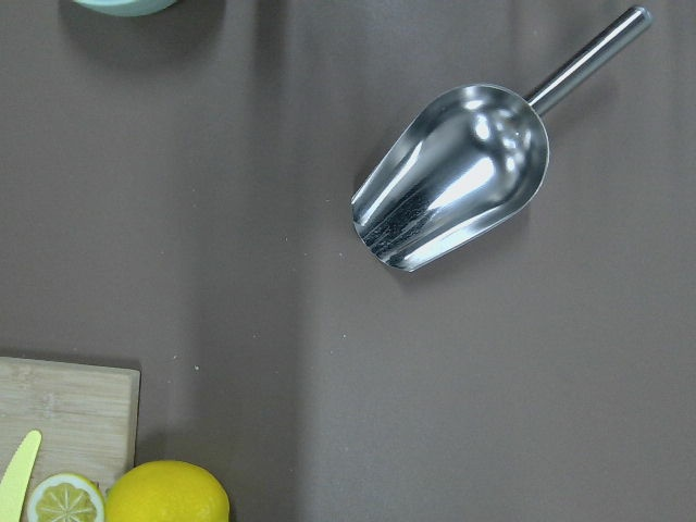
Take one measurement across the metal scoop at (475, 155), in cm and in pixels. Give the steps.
Actual size: about 20.6 cm
Opposite edges: (376, 255), (591, 40)
Size in the image = sqrt((591 - 376)^2 + (255 - 40)^2) = 304 px
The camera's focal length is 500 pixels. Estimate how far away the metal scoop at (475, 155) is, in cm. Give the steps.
Depth = focal length * actual size / size in the image = 500 * 20.6 / 304 = 33.9 cm
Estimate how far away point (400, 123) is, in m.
0.386
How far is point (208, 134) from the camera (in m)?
0.392
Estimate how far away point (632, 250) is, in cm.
37.7
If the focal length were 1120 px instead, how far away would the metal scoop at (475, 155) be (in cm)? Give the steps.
Depth = focal length * actual size / size in the image = 1120 * 20.6 / 304 = 75.9 cm
